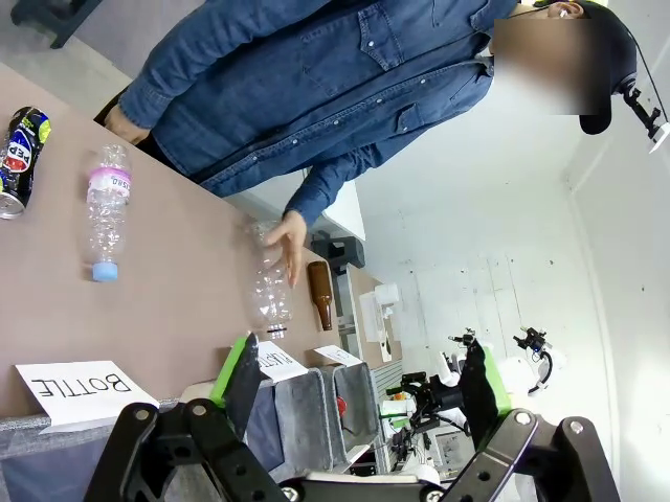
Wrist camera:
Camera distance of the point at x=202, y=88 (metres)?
The depth is 0.568 m.
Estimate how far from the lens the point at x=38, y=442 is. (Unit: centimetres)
It's about 25.9 cm away.
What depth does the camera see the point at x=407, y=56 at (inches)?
Around 21.0 in.
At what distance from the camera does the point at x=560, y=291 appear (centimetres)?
I'd estimate 287.7 cm.
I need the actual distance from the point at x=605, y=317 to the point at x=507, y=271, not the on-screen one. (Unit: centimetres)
Around 100.8 cm, point to point.
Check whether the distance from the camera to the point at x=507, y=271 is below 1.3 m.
Nope.
